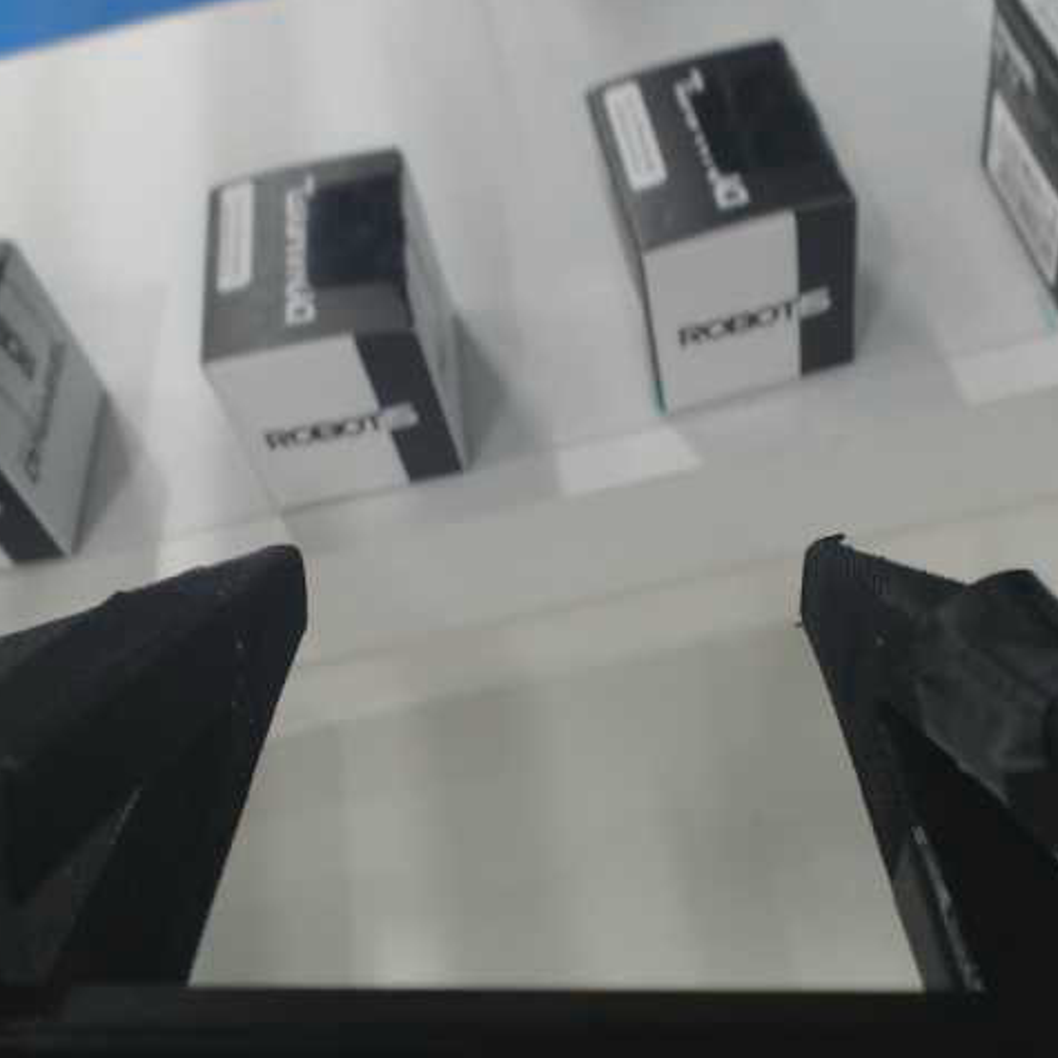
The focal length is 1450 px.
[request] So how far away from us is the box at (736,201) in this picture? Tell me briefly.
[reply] Roughly 31.3 cm from the viewpoint.
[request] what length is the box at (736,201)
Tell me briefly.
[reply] Probably 7.8 cm.
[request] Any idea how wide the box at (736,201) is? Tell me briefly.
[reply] roughly 4.9 cm
